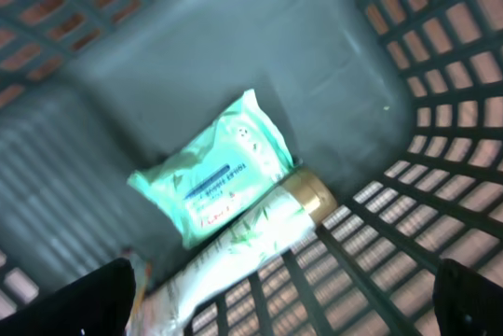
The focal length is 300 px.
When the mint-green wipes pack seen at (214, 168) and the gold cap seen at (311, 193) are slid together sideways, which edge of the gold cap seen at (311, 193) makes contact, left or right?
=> left
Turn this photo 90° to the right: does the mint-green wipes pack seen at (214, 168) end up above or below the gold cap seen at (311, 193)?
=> above
